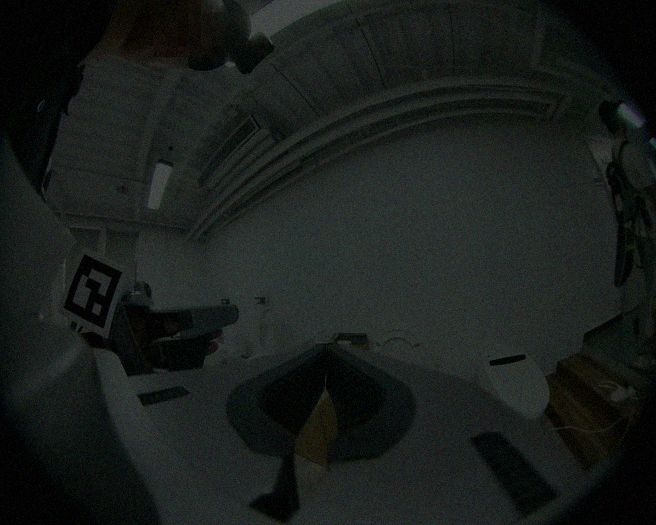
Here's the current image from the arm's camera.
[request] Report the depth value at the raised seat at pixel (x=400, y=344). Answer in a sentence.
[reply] In this image, the depth of the raised seat at pixel (x=400, y=344) is roughly 990 millimetres.
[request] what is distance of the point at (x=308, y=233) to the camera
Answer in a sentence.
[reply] The point at (x=308, y=233) is at a depth of 1733 millimetres.
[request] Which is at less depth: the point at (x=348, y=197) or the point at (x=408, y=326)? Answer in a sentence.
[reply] From the camera's viewpoint, the closer of the point at (x=348, y=197) and the point at (x=408, y=326) is the point at (x=408, y=326).
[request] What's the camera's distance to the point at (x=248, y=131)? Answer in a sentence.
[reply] The range from the camera to the point at (x=248, y=131) is 1161 millimetres.
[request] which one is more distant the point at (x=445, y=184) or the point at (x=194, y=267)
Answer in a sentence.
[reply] From the camera's viewpoint, the farther of the point at (x=445, y=184) and the point at (x=194, y=267) is the point at (x=194, y=267).
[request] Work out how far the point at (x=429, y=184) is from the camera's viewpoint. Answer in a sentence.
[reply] The distance from the camera to the point at (x=429, y=184) is 1145 millimetres.
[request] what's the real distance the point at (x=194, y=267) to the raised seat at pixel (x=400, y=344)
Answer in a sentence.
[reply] The estimated distance from the raised seat at pixel (x=400, y=344) to the point at (x=194, y=267) is 4222 millimetres.
